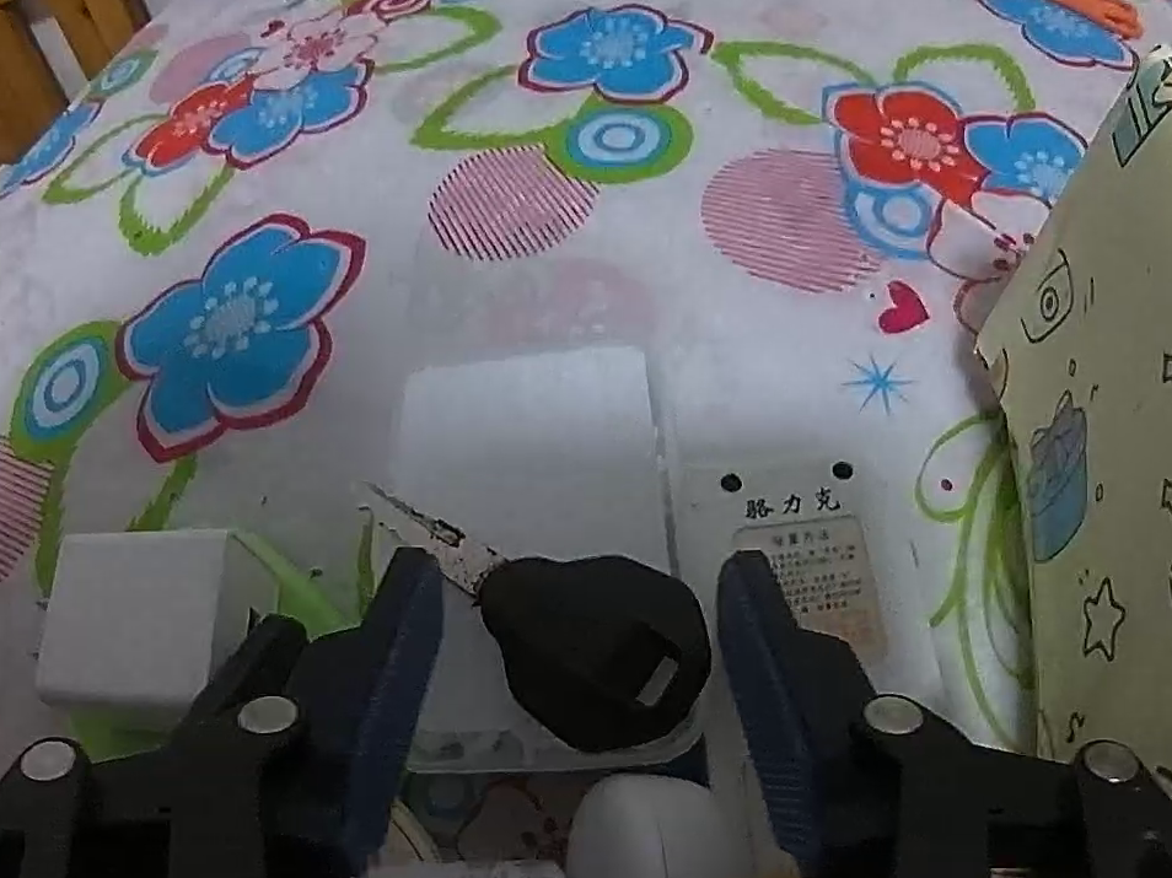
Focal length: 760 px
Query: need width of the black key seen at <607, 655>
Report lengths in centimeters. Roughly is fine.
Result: 3 centimeters.
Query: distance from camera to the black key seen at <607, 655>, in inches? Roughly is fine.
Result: 4 inches.
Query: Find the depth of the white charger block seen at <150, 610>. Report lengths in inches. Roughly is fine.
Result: 5 inches.
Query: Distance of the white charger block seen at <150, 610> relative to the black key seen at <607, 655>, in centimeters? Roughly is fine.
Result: 9 centimeters.
